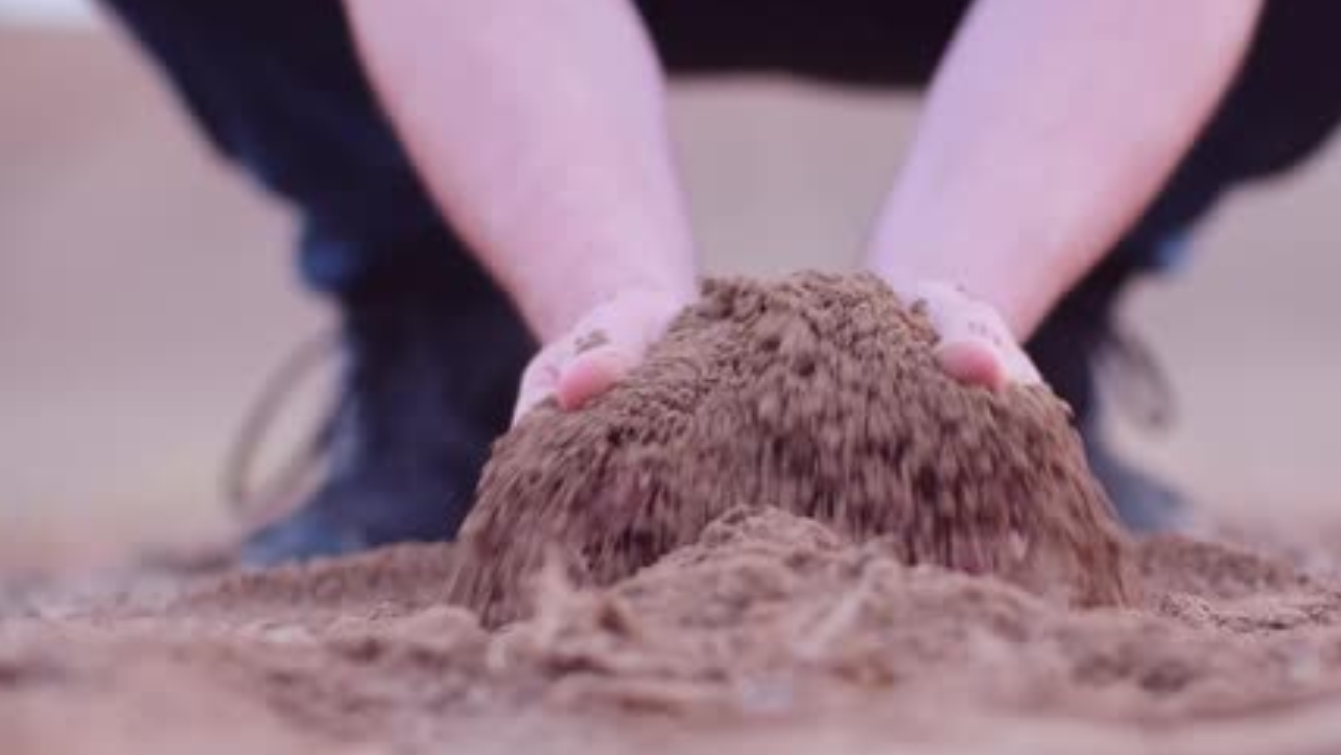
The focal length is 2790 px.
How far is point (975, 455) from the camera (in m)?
0.738
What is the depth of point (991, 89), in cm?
86.1
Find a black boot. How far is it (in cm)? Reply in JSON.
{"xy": [405, 418], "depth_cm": 121.7}
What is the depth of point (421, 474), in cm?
118.3
